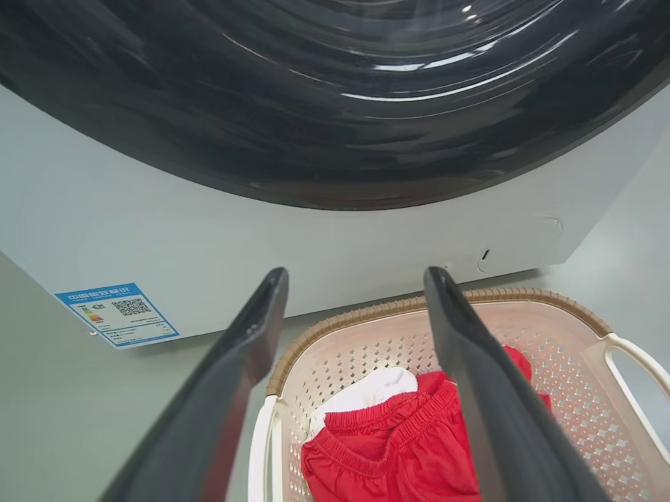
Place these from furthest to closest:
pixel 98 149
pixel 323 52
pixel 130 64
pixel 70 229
pixel 70 229 → pixel 98 149 → pixel 323 52 → pixel 130 64

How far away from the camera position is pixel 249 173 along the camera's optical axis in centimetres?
20.8

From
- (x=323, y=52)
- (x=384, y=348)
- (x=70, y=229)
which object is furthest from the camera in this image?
(x=384, y=348)

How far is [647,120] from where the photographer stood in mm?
264

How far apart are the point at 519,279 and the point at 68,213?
1.734 ft

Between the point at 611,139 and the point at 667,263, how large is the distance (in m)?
0.451

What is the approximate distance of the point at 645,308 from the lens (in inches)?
18.67

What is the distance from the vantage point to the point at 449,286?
9.7 centimetres

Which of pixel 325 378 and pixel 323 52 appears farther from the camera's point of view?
pixel 325 378

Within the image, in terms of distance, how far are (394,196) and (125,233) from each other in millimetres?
210

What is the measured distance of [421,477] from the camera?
0.270m

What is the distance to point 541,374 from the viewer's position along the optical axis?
324mm

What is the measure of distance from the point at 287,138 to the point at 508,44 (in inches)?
5.69

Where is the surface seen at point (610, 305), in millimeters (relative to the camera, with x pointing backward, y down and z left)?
(-476, 82, -421)

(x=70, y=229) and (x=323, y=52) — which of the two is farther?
(x=70, y=229)

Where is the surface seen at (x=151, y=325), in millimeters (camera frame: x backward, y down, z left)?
(-370, 81, 197)

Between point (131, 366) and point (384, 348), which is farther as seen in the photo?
point (131, 366)

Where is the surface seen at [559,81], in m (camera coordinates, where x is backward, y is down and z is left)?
(-0.205, -0.108, -0.142)

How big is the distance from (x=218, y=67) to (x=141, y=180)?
10.5 centimetres

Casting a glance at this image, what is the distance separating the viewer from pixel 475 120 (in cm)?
21.1

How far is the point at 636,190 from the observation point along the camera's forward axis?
2.186 ft

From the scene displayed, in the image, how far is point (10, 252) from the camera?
0.270m

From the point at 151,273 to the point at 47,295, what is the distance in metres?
0.298
